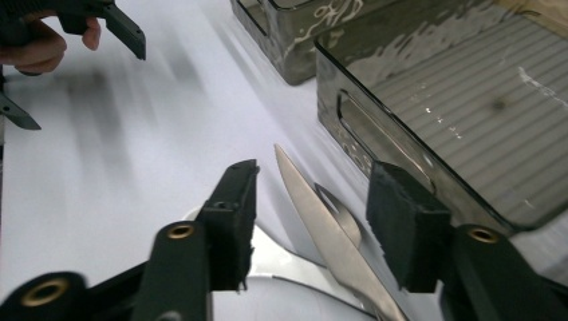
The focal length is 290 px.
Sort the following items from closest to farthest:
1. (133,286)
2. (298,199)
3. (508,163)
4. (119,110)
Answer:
(133,286) < (298,199) < (508,163) < (119,110)

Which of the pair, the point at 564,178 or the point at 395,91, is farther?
the point at 395,91

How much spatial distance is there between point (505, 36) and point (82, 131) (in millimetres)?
411

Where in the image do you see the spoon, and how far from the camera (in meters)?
[273,261], 0.187 meters

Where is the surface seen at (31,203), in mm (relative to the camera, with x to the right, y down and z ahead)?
(-204, 35, 234)

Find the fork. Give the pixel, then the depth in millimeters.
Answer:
[343,216], 195 millimeters

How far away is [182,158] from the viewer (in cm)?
24.1

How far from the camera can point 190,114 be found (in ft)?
0.876

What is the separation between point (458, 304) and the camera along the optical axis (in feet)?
0.213

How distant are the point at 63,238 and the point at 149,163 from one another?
0.264ft

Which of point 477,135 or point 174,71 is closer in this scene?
point 477,135

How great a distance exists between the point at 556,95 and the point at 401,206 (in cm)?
25.3

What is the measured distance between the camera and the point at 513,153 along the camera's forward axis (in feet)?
0.691

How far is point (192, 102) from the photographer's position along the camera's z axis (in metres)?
0.275

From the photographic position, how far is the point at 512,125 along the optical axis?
223 millimetres

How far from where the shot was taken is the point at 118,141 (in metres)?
0.260

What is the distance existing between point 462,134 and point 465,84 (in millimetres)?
55

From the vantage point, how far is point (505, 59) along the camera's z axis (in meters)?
0.260

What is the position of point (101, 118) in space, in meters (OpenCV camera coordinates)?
(-0.175, -0.040, 0.278)

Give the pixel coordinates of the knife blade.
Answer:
[315,221]
